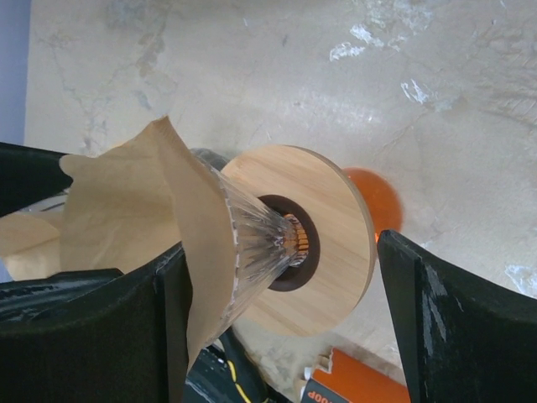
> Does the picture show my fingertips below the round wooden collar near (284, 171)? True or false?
true
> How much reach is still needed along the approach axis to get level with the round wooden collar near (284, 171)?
3.1 in
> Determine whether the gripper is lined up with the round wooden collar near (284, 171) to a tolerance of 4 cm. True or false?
true
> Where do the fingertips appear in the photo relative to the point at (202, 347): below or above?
above
